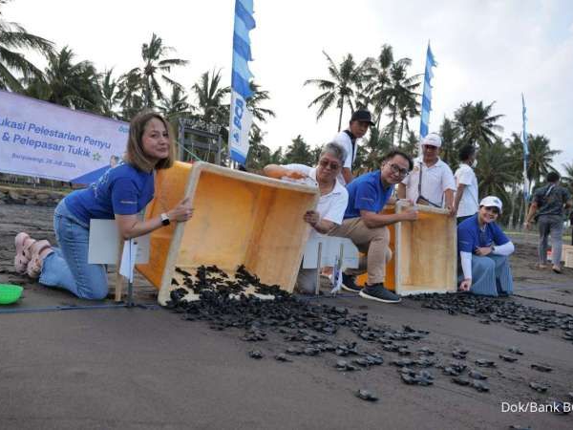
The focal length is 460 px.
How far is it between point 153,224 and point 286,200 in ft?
4.93

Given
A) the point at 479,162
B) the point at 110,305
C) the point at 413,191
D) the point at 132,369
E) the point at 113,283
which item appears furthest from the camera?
the point at 479,162

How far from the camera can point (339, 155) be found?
4.09m

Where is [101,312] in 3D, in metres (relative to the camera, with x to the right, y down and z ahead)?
(-1.18, 0.62, 2.94)

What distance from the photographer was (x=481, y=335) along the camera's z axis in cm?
351

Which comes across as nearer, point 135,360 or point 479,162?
point 135,360

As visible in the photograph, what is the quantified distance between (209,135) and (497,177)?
46800mm

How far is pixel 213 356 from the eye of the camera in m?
2.33

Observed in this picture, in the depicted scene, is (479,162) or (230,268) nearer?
(230,268)

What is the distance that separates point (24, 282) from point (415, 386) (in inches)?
117

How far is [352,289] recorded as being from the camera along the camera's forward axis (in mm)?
5023

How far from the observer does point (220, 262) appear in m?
4.45

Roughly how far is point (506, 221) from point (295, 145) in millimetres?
29378

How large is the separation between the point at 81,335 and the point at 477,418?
1.93 m

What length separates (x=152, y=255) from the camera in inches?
146

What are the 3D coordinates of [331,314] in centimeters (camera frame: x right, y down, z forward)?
(35, 77, 358)

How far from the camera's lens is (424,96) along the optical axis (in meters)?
9.03

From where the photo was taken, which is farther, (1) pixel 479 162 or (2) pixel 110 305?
(1) pixel 479 162

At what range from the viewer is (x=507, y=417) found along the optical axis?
1.96 m

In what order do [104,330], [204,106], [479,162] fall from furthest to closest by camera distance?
[479,162]
[204,106]
[104,330]

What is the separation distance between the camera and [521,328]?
3.88 meters

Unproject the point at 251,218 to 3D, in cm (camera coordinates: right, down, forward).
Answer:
(-34, 3, 453)

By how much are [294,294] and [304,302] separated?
15.3 inches
